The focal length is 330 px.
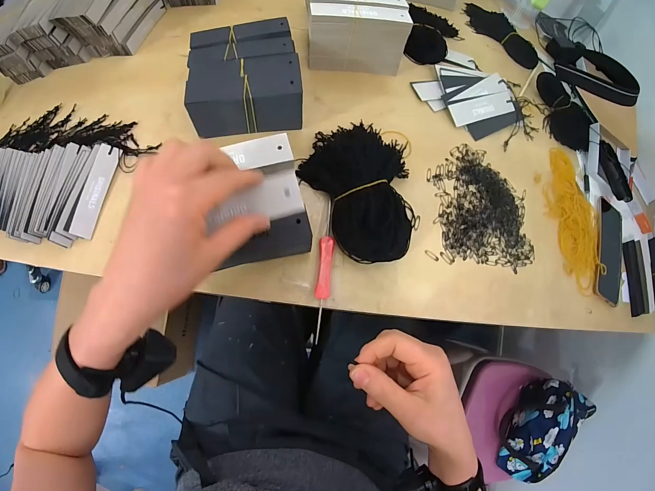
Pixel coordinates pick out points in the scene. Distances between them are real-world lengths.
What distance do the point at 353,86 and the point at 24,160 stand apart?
486 mm

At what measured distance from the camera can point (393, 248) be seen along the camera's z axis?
328 mm

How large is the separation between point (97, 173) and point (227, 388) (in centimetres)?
35.2

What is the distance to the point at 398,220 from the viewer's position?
0.329 meters

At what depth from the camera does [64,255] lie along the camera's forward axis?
1.022 ft

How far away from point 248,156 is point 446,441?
304 mm

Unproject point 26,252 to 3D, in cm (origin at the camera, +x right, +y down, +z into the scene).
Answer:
(-40.4, 0.1, 30.2)

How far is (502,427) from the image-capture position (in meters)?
0.547

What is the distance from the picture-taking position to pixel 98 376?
0.566ft

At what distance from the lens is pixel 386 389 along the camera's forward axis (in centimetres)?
23.6

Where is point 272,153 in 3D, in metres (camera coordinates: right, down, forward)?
(-0.048, -0.084, 0.284)

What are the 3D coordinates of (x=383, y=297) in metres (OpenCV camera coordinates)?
(0.060, 0.054, 0.338)

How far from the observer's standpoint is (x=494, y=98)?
1.344 ft

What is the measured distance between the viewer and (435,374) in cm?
23.5

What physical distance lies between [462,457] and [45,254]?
1.760 feet

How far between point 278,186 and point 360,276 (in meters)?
0.141

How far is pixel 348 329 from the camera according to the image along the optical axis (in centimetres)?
54.6

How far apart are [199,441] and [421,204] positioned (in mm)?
423

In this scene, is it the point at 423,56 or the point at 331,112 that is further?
the point at 423,56

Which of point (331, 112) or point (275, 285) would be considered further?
point (331, 112)
